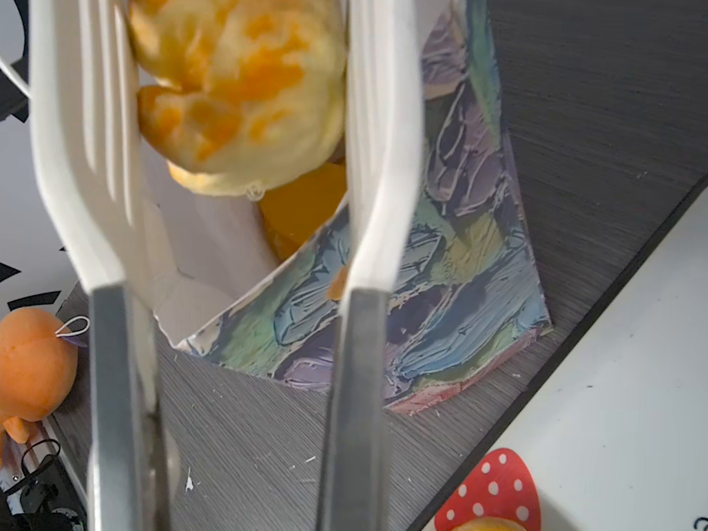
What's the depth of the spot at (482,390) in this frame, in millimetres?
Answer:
346 mm.
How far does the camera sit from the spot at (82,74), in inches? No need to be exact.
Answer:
3 in.
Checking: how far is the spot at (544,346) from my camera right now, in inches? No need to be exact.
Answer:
14 in.
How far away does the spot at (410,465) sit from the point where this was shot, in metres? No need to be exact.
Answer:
0.34 m.
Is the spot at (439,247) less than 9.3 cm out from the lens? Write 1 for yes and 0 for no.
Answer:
0
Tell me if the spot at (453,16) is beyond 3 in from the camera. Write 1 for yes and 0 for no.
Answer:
1
